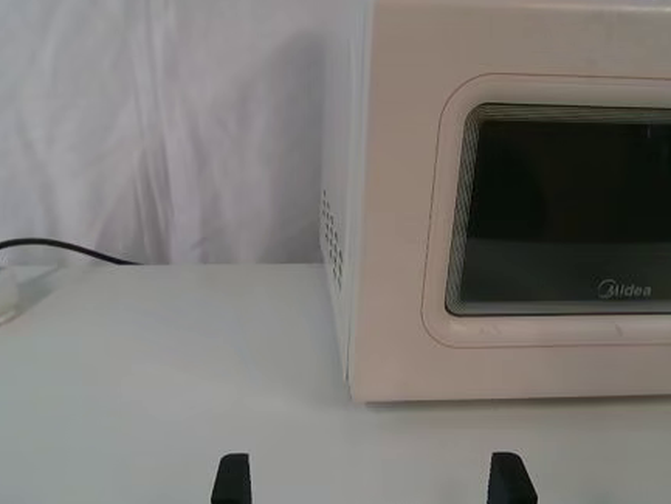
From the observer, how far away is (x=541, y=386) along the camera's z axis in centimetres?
38.8

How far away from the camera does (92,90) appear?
61.8 centimetres

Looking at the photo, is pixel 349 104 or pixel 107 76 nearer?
pixel 349 104

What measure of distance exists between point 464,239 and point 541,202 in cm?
4.8

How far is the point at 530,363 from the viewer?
380 mm

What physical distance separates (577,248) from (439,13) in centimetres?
15.9

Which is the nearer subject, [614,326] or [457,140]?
[457,140]

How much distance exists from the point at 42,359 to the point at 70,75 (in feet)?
1.013

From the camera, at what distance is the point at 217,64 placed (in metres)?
0.622

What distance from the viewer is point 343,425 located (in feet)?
1.242

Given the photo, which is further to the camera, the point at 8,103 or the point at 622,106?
the point at 8,103

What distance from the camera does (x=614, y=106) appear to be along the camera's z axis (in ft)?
1.072

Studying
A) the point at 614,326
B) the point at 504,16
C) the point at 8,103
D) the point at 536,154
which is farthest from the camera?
the point at 8,103

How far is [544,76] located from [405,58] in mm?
74

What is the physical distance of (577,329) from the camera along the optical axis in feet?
1.231

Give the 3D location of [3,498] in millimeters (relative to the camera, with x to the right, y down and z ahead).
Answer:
(-170, 127, 311)

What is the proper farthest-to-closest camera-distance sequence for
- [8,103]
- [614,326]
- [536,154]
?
[8,103], [614,326], [536,154]

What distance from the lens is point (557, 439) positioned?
1.208ft

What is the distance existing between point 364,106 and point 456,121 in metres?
0.049

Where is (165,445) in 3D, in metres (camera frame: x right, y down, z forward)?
(-0.099, 0.113, 0.355)

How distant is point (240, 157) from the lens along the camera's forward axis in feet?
2.143

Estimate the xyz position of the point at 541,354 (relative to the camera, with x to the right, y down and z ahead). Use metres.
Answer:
(0.127, 0.063, 0.379)

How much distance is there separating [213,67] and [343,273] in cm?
33.2
